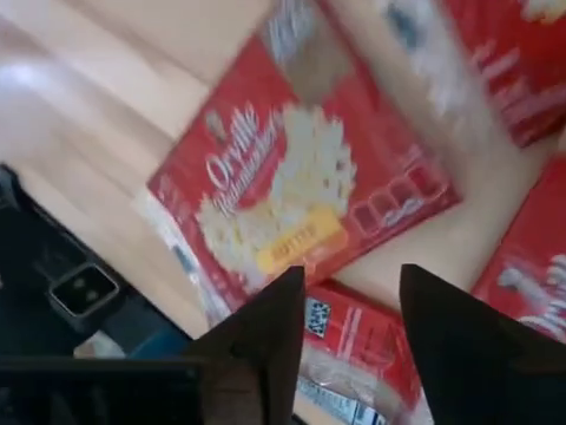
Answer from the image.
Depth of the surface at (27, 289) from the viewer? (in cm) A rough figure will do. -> 114 cm from the camera.
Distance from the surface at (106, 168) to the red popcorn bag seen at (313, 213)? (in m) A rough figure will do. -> That's roughly 0.20 m.
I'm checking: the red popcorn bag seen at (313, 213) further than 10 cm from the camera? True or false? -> true
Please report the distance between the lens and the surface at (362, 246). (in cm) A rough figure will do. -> It's about 17 cm away.
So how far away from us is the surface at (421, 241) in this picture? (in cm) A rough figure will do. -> Maybe 17 cm.
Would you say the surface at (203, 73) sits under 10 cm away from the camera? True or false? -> false
